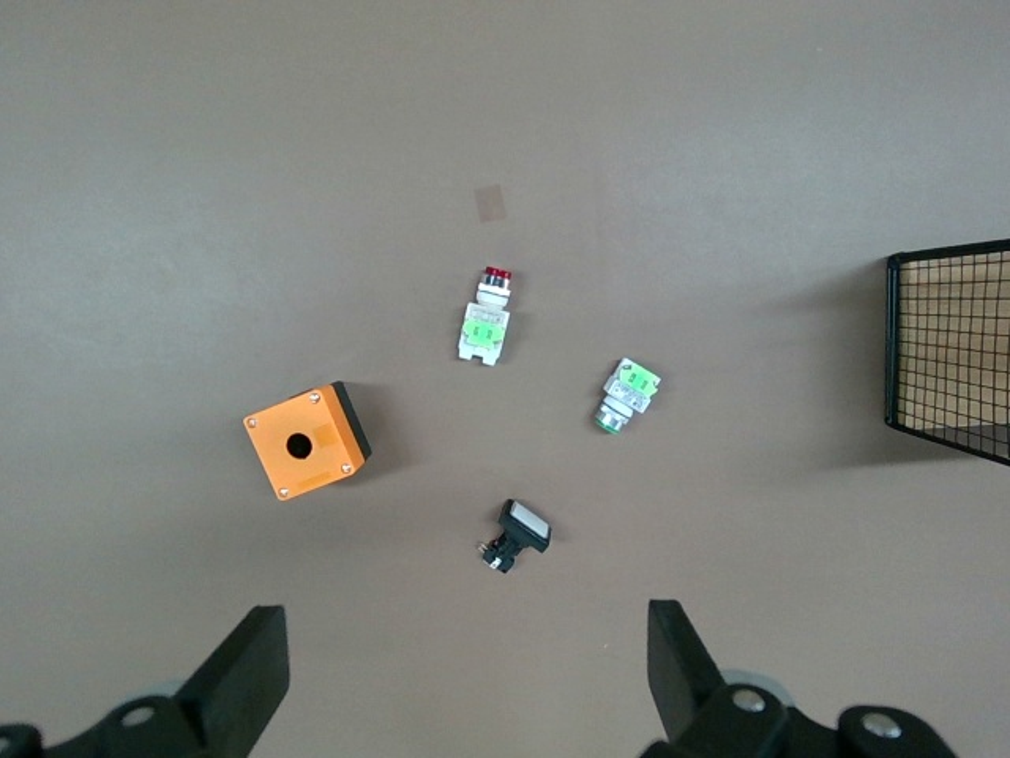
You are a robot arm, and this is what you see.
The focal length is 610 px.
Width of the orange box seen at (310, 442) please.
0.088 m.
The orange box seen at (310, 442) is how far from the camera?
0.516 m.
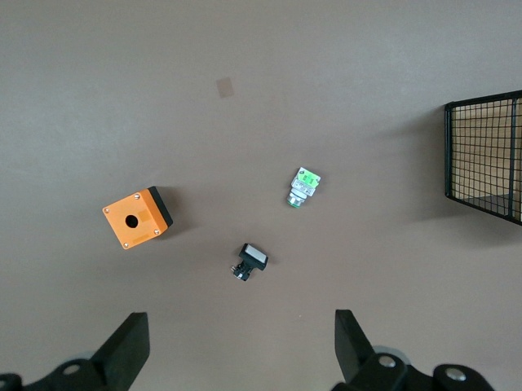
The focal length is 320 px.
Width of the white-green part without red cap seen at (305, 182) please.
0.039 m.
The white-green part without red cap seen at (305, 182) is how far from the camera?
0.518 m.
